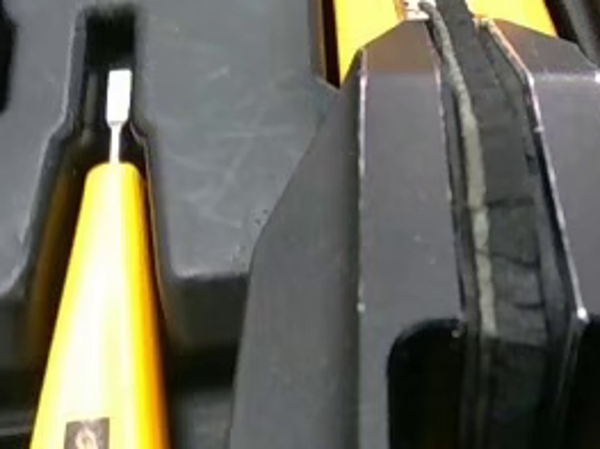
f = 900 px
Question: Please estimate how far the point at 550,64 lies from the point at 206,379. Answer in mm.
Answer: 68mm

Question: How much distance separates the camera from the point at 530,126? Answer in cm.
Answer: 6.8cm

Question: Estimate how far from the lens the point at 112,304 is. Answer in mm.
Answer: 117mm

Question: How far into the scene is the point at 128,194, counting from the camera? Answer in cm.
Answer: 12.8cm

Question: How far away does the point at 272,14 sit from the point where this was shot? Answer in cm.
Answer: 14.1cm

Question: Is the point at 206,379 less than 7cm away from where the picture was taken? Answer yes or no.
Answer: no

